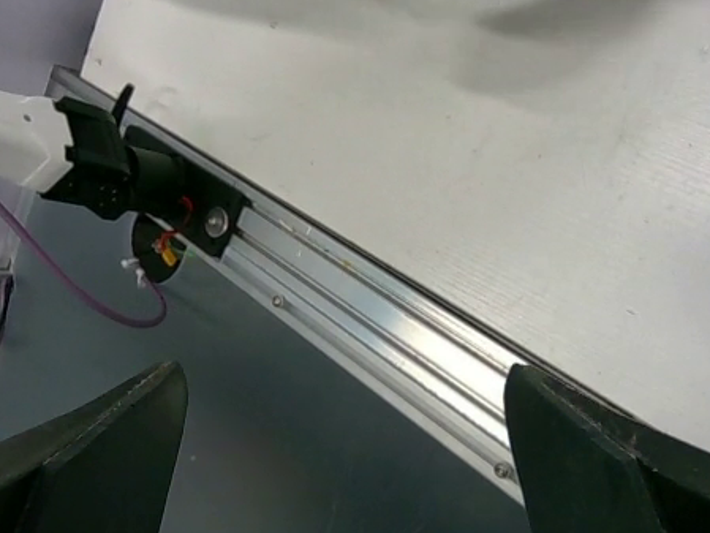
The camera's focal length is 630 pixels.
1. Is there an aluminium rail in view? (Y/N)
Y
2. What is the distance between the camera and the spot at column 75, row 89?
Approx. 0.765 meters
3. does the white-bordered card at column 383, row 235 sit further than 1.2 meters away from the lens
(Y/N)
I don't see the white-bordered card anywhere in the frame.
